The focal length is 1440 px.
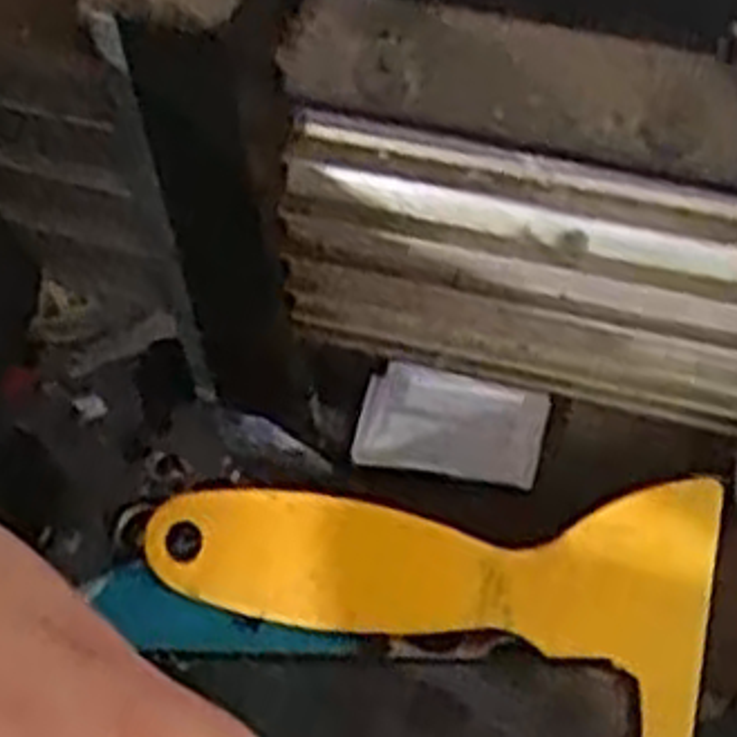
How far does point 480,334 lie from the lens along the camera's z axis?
30.7cm

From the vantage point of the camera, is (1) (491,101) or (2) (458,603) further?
(2) (458,603)

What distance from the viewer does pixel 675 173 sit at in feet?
0.876

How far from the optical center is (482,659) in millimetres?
319

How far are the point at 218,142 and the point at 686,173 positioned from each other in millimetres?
89

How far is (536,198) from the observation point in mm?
280

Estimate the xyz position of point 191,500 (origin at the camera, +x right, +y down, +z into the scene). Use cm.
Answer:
(-4.3, 3.2, 34.6)

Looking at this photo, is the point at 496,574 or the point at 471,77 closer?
the point at 471,77

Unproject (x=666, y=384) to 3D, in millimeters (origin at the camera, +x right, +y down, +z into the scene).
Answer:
(62, 3, 299)

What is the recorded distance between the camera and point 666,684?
1.003 feet

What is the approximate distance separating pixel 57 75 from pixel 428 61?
0.078 metres

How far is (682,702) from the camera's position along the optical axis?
11.98 inches

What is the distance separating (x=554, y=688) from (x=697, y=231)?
4.16 inches

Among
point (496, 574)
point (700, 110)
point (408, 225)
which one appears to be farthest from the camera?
point (496, 574)

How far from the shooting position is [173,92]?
0.272m

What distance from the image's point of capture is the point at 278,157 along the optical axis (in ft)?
0.951

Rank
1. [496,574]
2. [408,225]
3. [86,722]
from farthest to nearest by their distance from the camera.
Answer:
[496,574], [408,225], [86,722]

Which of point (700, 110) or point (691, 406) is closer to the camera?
point (700, 110)

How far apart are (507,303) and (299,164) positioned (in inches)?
1.98

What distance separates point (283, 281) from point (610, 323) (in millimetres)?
71

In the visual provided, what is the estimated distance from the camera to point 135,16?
26.4cm

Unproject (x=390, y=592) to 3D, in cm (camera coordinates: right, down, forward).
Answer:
(0.5, 5.2, 33.2)

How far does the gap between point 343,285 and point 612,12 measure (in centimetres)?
8.0
